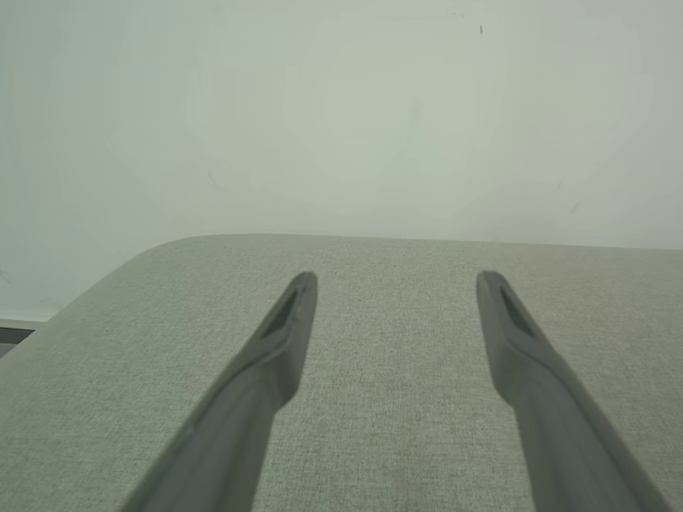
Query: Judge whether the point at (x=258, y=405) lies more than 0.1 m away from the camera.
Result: Nope.
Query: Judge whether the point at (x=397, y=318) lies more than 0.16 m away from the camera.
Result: Yep.
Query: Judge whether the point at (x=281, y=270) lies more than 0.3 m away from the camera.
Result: Yep.
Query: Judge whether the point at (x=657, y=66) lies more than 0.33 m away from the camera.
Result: Yep.
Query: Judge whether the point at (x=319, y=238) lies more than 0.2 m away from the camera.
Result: Yep.
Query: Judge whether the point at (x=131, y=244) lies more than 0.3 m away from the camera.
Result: Yep.
